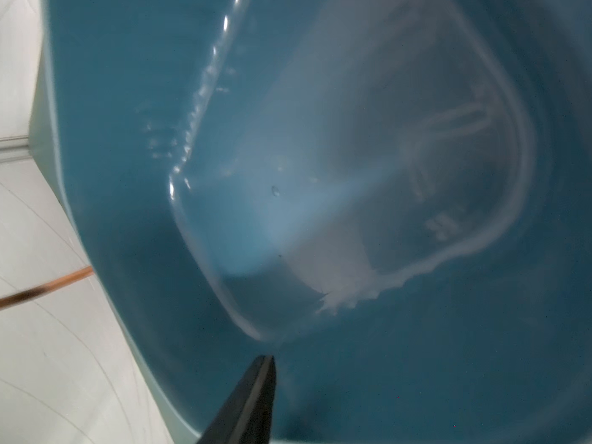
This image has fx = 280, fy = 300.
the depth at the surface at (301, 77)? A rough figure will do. 13 centimeters
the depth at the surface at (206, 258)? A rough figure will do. 20 centimeters
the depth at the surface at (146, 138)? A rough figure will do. 18 centimeters
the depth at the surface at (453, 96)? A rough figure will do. 10 centimeters
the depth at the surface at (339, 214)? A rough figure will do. 14 centimeters
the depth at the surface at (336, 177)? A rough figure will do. 13 centimeters
